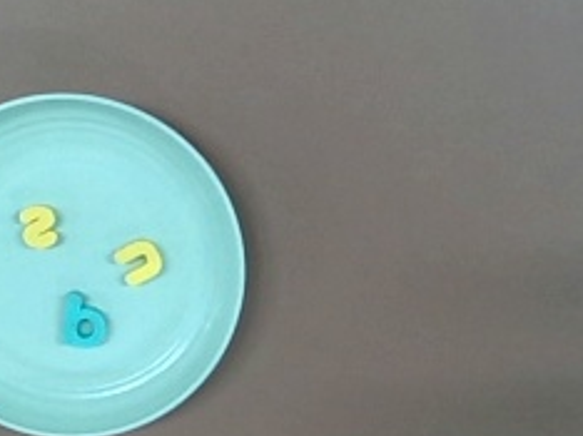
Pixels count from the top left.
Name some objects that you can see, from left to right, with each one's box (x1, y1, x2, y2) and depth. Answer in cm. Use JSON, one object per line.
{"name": "yellow letter", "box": [17, 204, 60, 249], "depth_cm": 54.8}
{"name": "yellow letter", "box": [115, 239, 164, 287], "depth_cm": 55.4}

